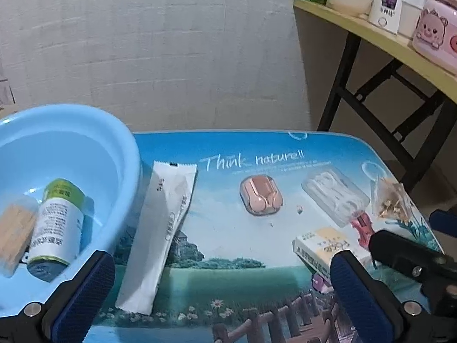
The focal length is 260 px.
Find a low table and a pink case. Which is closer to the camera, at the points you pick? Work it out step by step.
Low table: at (244, 336), depth ≈ 18.8 cm
Pink case: at (258, 195), depth ≈ 27.5 cm
Comparison: 18.8 < 27.5
Answer: low table
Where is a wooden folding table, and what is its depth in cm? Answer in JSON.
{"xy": [414, 59], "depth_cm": 29.1}
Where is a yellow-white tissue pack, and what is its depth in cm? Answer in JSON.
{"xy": [325, 251], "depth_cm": 21.6}
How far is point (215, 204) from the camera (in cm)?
29.6
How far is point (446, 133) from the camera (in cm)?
38.0
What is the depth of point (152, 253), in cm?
22.5
